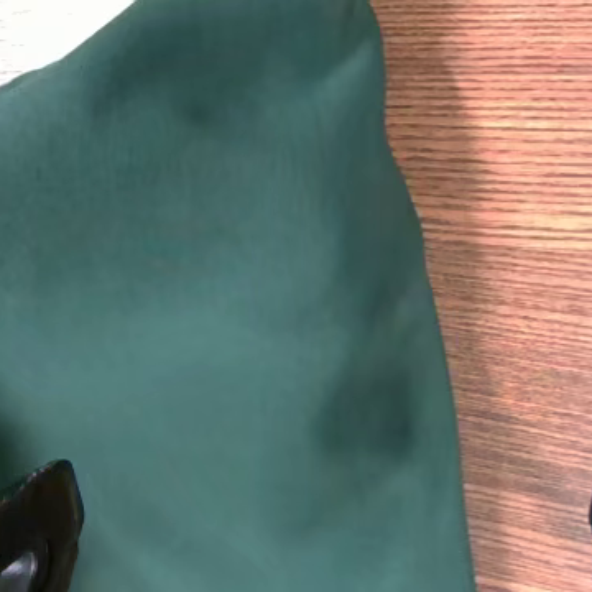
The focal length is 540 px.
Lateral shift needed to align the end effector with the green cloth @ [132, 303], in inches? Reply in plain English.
Measured sideways from the fingers, the position of the green cloth @ [132, 303] is 3 in to the left.
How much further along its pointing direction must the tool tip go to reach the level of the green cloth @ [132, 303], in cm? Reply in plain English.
To be level with the green cloth @ [132, 303], the gripper must still advance 11 cm.
